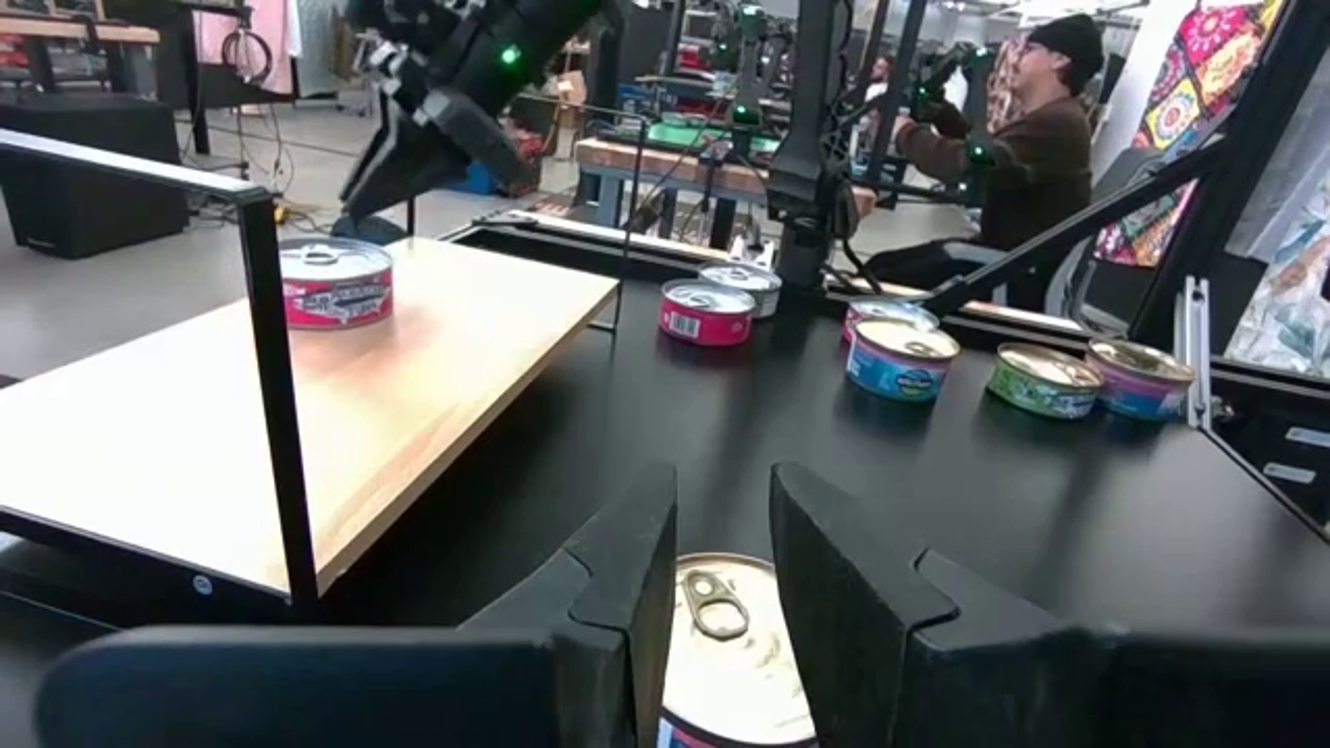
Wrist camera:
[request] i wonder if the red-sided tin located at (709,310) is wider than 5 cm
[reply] yes
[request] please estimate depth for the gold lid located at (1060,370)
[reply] about 59.0 cm
